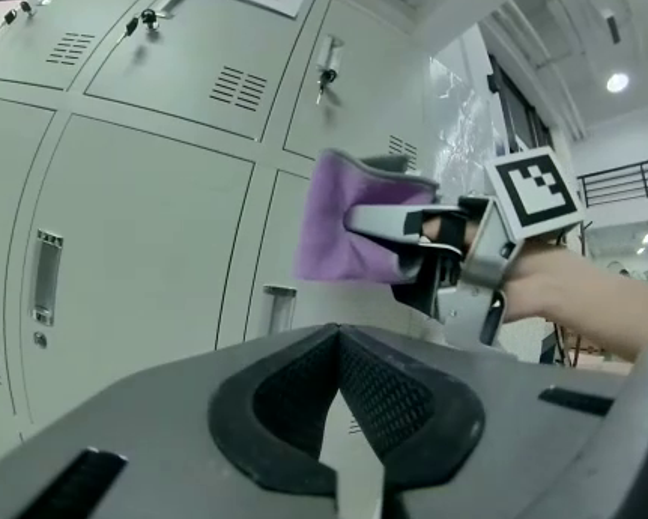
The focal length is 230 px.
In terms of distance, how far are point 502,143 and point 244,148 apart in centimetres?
218.7

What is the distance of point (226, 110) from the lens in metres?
0.24

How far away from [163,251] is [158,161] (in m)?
0.11

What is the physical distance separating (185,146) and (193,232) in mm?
105

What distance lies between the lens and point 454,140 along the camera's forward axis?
539 mm

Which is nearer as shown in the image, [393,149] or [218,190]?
[218,190]

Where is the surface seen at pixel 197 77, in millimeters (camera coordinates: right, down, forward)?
(-175, -236, 221)

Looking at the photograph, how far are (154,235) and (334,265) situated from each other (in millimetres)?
202

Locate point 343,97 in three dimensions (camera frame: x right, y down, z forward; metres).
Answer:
(0.031, -0.265, 0.311)

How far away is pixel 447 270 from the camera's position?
0.17 meters

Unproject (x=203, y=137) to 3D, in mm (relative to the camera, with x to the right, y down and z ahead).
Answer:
(-151, -145, 234)

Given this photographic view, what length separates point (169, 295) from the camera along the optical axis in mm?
231

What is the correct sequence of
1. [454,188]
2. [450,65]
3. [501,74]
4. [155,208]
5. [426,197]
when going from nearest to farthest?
[426,197] < [155,208] < [454,188] < [450,65] < [501,74]

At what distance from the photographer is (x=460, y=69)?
127.2 centimetres

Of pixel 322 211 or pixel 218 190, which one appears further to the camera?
pixel 218 190

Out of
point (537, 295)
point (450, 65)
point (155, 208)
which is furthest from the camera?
point (450, 65)

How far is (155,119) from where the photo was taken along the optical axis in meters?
0.21

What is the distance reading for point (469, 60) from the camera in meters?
1.38

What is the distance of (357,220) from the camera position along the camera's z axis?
202 millimetres

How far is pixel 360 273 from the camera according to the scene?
0.668 feet

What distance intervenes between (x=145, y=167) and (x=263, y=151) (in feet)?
0.48

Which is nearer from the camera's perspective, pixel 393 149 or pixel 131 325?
pixel 131 325
